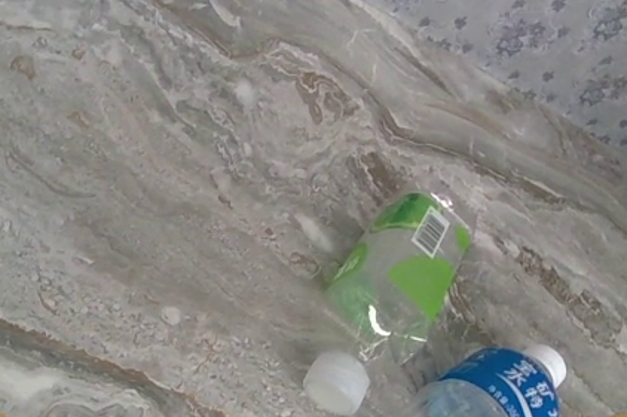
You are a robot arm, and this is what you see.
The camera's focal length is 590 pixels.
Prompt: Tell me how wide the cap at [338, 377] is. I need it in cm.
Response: 3.0 cm

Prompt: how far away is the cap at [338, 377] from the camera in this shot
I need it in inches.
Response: 11.7 in

